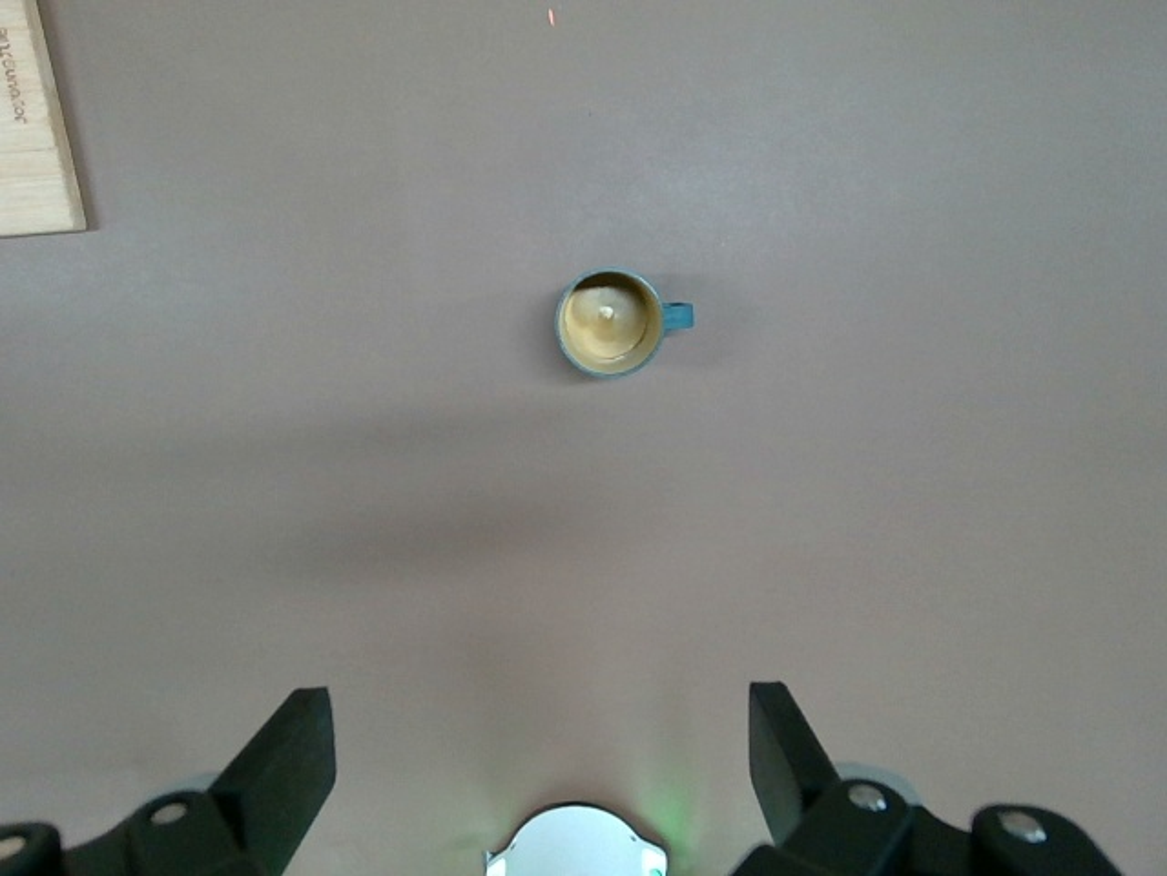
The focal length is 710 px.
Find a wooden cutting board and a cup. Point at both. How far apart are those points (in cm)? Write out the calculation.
Wooden cutting board: at (39, 177), depth ≈ 59.5 cm
Cup: at (613, 320), depth ≈ 61.5 cm
Gap across the image ≈ 50.3 cm
Depth gap = 61.5 − 59.5 = 2.0 cm
Total distance = √(gap across the image² + depth gap²) = √(50.3² + 2.0²) = 50.3 cm
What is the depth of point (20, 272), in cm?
61.6
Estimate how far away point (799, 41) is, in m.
0.569
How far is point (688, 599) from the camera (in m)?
0.677
